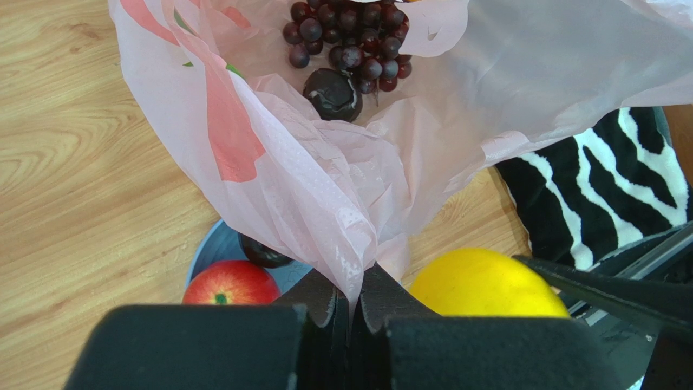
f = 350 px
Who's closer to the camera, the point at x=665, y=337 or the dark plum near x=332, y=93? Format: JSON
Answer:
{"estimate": "point at x=665, y=337"}
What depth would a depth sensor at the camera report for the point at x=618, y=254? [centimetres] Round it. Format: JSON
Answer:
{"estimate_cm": 42}
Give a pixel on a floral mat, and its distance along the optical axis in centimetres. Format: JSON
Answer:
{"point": null, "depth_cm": null}
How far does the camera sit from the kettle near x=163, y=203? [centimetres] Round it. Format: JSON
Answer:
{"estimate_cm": null}
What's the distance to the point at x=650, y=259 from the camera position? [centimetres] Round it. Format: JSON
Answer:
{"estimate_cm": 46}
